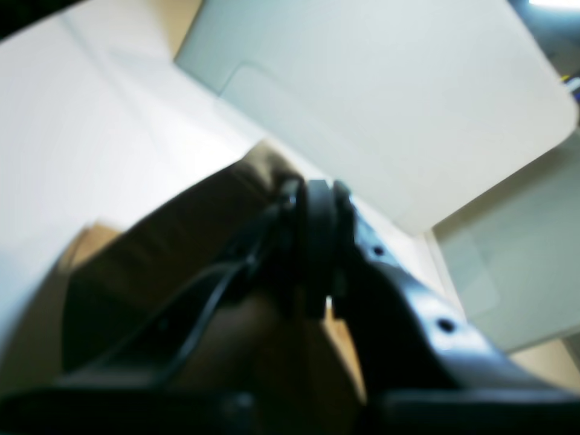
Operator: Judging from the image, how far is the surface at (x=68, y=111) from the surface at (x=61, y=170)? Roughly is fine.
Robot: 4 inches
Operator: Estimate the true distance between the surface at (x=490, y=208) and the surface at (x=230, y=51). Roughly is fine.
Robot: 30 inches
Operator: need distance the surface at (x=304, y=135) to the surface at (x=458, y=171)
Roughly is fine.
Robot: 15 inches
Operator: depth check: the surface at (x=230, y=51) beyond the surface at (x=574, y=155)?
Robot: no
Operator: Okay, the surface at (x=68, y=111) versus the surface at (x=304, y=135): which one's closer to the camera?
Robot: the surface at (x=68, y=111)
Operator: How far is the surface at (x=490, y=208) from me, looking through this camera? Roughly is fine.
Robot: 34 inches
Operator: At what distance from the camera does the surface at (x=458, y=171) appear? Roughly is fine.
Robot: 29 inches
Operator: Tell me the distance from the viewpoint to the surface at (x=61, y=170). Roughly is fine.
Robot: 15 inches
